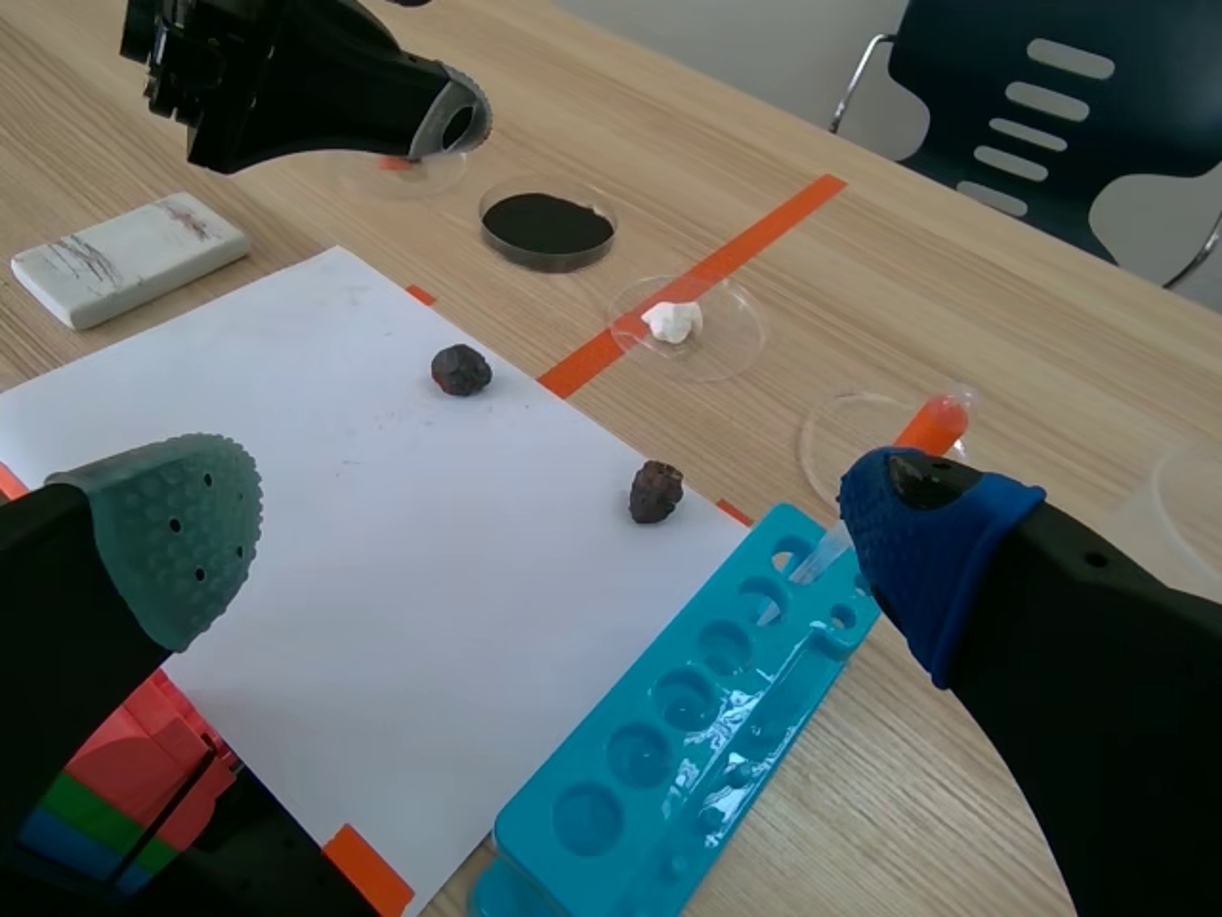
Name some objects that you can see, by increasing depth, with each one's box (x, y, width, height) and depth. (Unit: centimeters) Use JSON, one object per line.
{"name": "blue test tube rack", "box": [470, 504, 408, 413], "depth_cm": 19.7}
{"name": "white paper sheet", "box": [0, 250, 745, 665], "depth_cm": 31.8}
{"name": "dark brown rock", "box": [628, 460, 56, 63], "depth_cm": 33.5}
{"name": "dark brown rock", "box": [432, 344, 61, 53], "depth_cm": 37.0}
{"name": "clear petri dish", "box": [1100, 443, 122, 159], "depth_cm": 38.7}
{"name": "clear petri dish", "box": [798, 392, 170, 114], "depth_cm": 40.0}
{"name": "white powder chunk", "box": [642, 302, 61, 42], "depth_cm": 41.8}
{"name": "clear petri dish", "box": [605, 275, 163, 107], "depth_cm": 44.0}
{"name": "black powder", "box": [483, 193, 132, 80], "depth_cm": 47.3}
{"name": "clear petri dish", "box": [328, 151, 140, 50], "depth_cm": 49.3}
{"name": "dark blue chair", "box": [831, 0, 391, 262], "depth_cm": 104.3}

